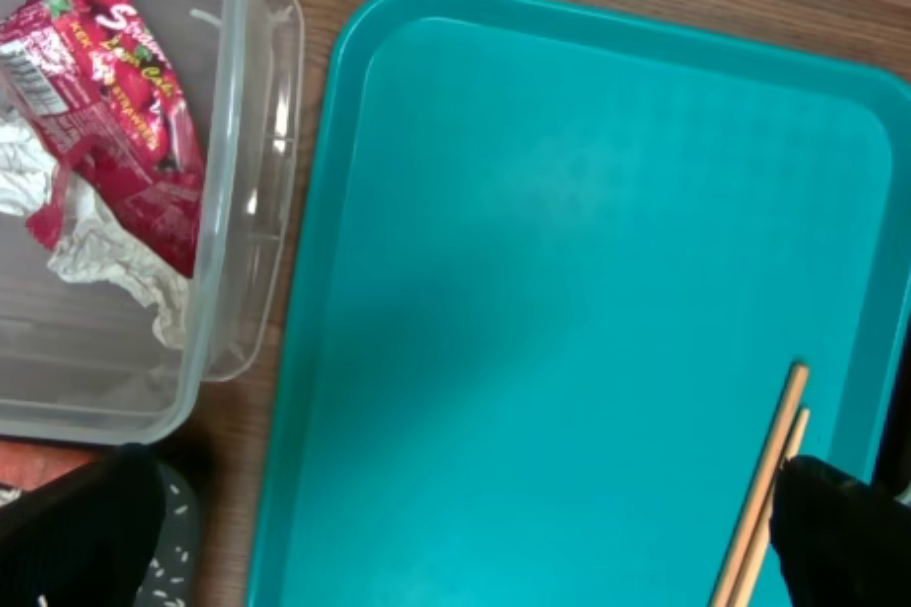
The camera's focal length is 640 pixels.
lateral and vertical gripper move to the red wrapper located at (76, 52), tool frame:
167 millimeters to the left, 30 millimeters up.
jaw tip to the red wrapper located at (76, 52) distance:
269 millimeters.
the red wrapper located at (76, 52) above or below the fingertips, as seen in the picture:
Above.
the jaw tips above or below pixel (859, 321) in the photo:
Below.
